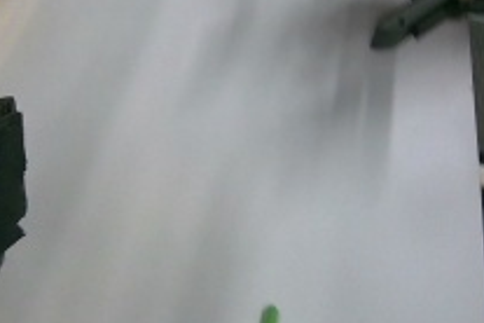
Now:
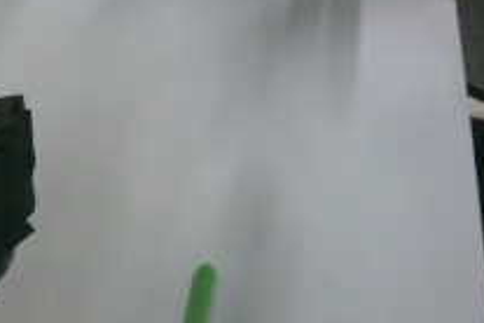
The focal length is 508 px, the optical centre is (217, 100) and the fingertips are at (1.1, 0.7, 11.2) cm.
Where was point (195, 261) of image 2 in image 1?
[263, 301]
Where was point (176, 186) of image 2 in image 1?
[247, 242]
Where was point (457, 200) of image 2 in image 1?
[466, 258]
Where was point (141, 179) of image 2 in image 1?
[220, 236]
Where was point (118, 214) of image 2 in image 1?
[204, 263]
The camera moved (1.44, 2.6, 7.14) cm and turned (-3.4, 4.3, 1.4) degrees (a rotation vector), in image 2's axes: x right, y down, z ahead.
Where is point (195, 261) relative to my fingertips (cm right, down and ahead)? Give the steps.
Match in image 1: (263, 301)
Lens distortion: small
Corrected for the turn = (263, 301) rotated by (3.4, -4.3, -1.4) degrees = (229, 265)
Parallax in x = 229 − 195 = 34 px
Pixels from centre = 229 − 217 = 12 px
Depth = (focal length × move right − pixels from centre × move ahead) / parallax = (508 × 1.44 − 12 × 7.14) / 34 = (731.52 − 85.68) / 34 = 645.84 / 34 = 19.0 cm
Right of the camera = (x − centre x) × depth / focal length = (195 − 217) × 19.0 / 508 = -0.8 cm
Down from the camera = (y − centre y) × depth / focal length = (261 − 100) × 19.0 / 508 = 6.0 cm
Offset = (right, down, depth) − fingertips = (-0.8, 6.0, 19.0) − (1.1, 0.7, 11.2) = (-1.9, 5.3, 7.8) cm
Between the fingers? no
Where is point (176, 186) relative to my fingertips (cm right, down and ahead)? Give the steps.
Match in image 1: (247, 242)
Lens distortion: small
Corrected for the turn = (247, 242) rotated by (3.4, -4.3, -1.4) degrees = (212, 209)
Parallax in x = 212 − 176 = 36 px
Pixels from centre = 212 − 217 = -5 px
Depth = (focal length × move right − pixels from centre × move ahead) / parallax = (508 × 1.44 − (-5) × 7.14) / 36 = (731.52 − (-35.7)) / 36 = 767.22 / 36 = 21.3 cm
Right of the camera = (x − centre x) × depth / focal length = (176 − 217) × 21.3 / 508 = -1.7 cm
Down from the camera = (y − centre y) × depth / focal length = (186 − 100) × 21.3 / 508 = 3.6 cm
Offset = (right, down, depth) − fingertips = (-1.7, 3.6, 21.3) − (1.1, 0.7, 11.2) = (-2.8, 2.9, 10.1) cm
Between the fingers? no
